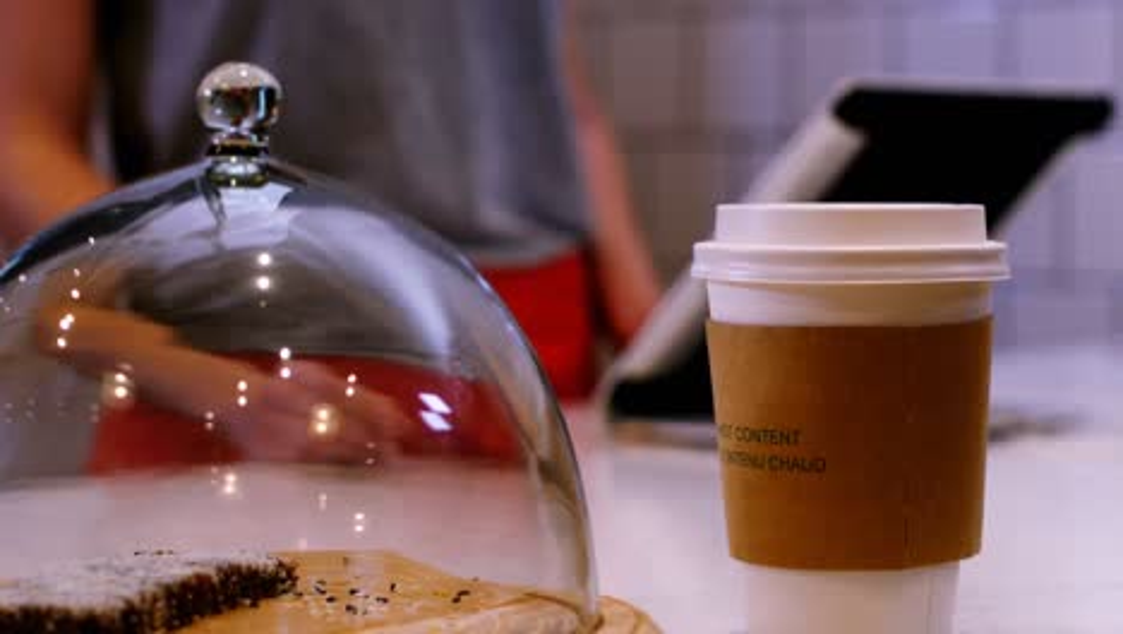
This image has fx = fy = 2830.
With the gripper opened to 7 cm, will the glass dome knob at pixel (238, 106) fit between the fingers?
Yes.
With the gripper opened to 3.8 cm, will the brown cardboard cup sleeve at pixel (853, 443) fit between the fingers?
No.
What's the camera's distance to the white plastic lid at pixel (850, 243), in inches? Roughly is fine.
About 33 in.
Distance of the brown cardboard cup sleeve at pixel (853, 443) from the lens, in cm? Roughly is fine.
About 83 cm.
